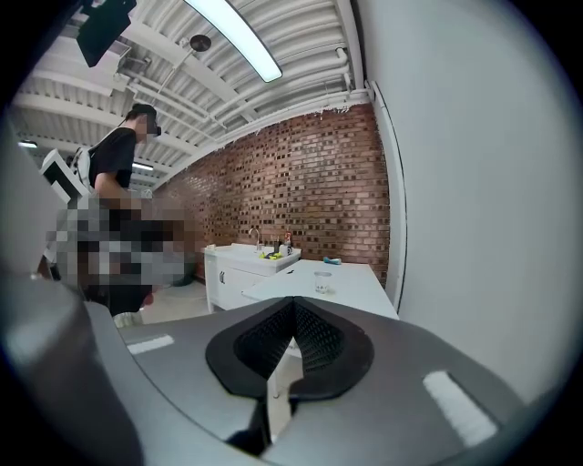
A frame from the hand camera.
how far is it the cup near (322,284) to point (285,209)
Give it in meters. 1.08 m
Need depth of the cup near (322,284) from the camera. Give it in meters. 0.53 m
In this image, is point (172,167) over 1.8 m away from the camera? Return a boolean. True
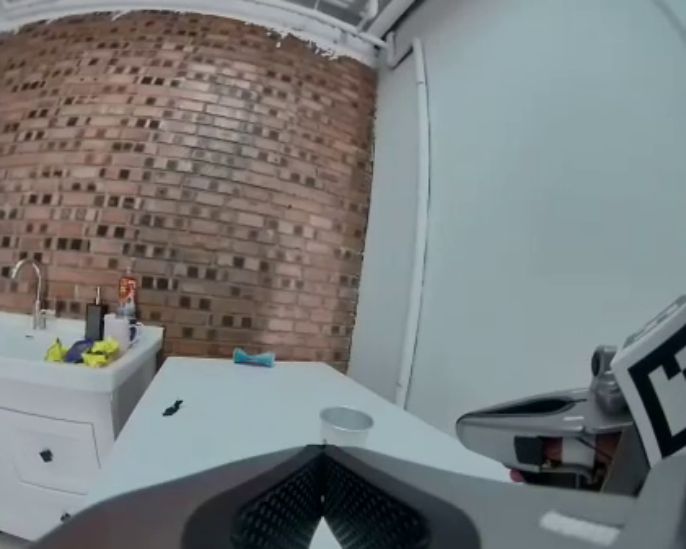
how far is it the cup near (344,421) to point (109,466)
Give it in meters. 0.32 m
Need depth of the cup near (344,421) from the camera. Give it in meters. 0.30 m
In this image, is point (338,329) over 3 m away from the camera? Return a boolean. False
